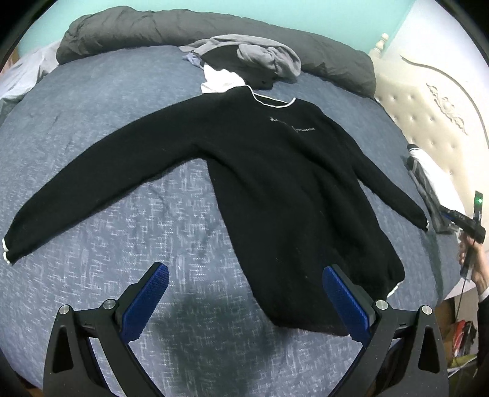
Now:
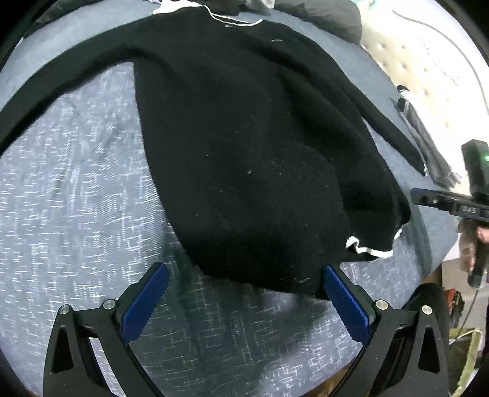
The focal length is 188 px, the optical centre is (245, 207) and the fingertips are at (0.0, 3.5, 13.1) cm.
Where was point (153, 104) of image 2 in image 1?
[232, 210]
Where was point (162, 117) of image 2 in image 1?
[242, 226]
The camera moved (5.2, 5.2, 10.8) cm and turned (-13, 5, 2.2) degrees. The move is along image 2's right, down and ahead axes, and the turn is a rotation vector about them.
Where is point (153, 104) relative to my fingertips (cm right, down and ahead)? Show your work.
Match in image 1: (232, 210)
Lens distortion: too large to triangulate
Estimated depth ≈ 14.9 cm
Right of the camera ≈ -9.0 cm
Down from the camera ≈ -10.2 cm
From the fingertips = (right, down, depth) - fingertips = (-9.0, -10.2, 14.9) - (0.0, 3.5, 13.1) = (-9.0, -13.7, 1.8) cm
Between the fingers? no
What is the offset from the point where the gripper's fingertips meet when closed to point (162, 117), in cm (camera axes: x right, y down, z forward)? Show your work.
Match in image 1: (242, 226)
Lens distortion: too large to triangulate
Estimated depth ≈ 14.8 cm
Right of the camera ≈ -7.7 cm
Down from the camera ≈ -8.4 cm
From the fingertips = (right, down, depth) - fingertips = (-7.7, -8.4, 14.8) - (0.0, 3.5, 13.1) = (-7.7, -11.9, 1.7) cm
Between the fingers? no
